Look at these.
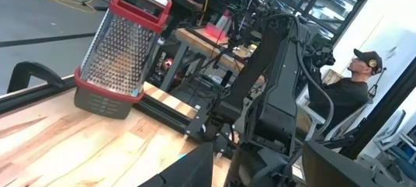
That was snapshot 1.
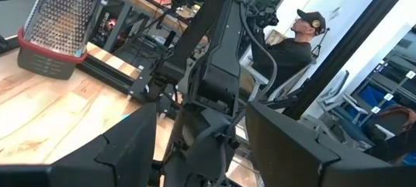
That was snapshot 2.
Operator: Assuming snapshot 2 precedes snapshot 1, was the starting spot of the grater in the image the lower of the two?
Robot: No
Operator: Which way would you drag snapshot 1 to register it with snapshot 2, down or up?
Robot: Up
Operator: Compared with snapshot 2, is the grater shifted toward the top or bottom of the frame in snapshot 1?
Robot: Bottom
